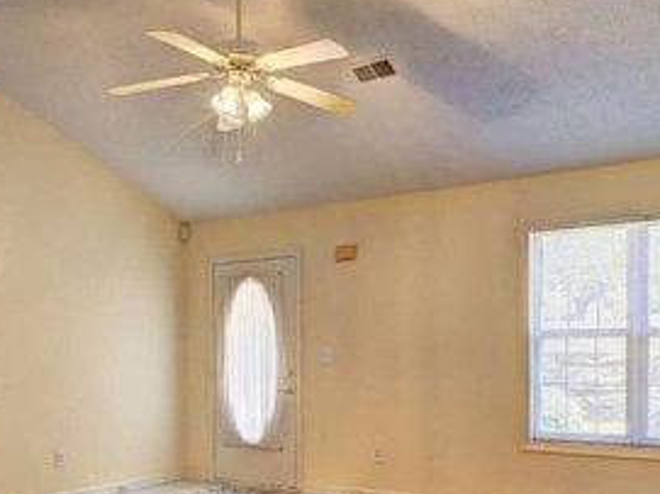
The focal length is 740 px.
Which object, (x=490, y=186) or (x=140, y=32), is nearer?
(x=140, y=32)

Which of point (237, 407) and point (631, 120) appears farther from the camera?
point (237, 407)

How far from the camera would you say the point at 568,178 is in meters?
5.39

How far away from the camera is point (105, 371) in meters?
6.08

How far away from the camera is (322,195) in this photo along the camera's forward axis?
20.3 ft

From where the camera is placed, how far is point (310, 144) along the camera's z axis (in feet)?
18.3

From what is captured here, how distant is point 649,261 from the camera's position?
5118 millimetres

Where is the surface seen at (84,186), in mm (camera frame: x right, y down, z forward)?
(-2046, -487, 6100)

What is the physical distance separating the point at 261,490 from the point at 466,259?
2.60m

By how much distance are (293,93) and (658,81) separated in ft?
7.32

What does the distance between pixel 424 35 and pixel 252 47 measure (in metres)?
1.50

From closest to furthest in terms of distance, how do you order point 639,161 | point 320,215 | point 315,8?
point 315,8 → point 639,161 → point 320,215

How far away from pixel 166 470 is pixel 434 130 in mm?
3886

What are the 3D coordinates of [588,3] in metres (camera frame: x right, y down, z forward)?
(1.26, -1.17, 3.95)

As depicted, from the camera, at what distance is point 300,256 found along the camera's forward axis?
6.42 m

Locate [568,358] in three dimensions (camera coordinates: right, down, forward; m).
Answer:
(1.67, 0.81, 5.26)

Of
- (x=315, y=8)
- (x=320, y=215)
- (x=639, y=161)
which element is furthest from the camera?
(x=320, y=215)

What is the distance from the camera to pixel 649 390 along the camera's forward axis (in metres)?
4.98

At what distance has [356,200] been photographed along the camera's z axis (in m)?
6.19

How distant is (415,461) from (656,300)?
2.08m

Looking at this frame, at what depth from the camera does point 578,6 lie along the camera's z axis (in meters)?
3.97

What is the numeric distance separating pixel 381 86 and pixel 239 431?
3365mm
